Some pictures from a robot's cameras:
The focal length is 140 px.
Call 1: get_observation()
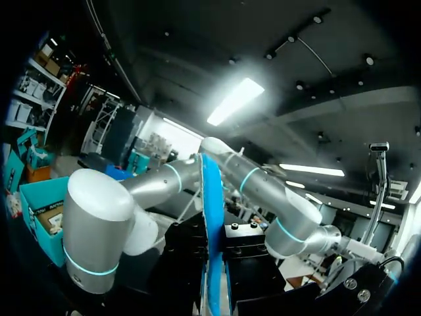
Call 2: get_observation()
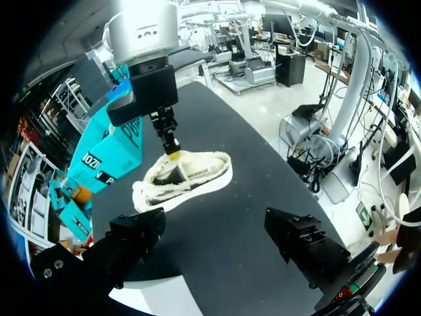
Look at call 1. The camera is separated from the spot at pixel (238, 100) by 2.20 metres.
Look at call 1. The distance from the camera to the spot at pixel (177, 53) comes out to 2.13 metres.
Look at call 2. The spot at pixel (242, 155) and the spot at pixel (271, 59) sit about 3.26 metres from each other.
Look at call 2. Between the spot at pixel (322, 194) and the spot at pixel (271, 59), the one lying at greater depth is the spot at pixel (271, 59).
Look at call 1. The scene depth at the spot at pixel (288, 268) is 2.04 metres.
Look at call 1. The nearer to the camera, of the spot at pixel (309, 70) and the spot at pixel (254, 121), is the spot at pixel (309, 70).
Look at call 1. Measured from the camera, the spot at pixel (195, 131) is 4.75 metres away.
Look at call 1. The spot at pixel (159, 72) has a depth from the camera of 2.93 metres.
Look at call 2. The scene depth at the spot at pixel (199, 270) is 0.23 metres.
